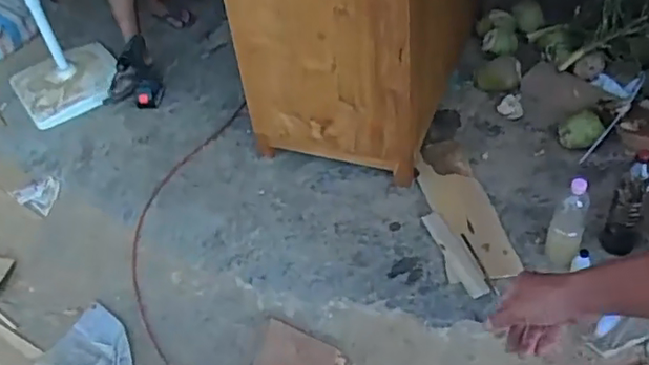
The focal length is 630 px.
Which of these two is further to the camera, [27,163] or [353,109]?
[27,163]

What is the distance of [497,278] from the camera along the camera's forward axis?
5.115ft

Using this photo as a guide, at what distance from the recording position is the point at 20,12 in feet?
8.281

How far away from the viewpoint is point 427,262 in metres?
1.628

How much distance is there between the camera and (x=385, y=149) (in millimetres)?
1742

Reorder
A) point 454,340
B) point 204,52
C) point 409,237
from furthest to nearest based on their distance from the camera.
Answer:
point 204,52
point 409,237
point 454,340

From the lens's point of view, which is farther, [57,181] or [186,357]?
[57,181]

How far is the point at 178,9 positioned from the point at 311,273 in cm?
148.3

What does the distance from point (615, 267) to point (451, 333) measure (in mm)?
900

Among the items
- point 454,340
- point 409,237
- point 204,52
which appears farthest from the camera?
point 204,52

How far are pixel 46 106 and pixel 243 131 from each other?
74.0 cm

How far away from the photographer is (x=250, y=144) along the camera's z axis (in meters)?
1.993

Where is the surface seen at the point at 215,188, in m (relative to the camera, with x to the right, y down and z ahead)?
(-0.334, 0.018, 1.925)

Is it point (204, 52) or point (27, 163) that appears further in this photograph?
point (204, 52)

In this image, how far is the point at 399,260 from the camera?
5.408 feet

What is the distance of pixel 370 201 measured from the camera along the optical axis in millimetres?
1793

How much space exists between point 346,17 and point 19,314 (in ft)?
3.957

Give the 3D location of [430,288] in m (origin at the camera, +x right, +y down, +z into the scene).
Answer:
(0.266, 0.269, 1.579)

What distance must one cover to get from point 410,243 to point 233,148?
0.666 metres

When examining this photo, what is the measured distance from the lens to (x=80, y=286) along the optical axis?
1.797m

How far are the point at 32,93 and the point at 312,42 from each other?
127.5 cm

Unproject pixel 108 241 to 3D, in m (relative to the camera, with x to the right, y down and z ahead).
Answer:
(-0.652, 0.179, 1.890)

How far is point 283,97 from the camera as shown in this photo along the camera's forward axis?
67.48 inches
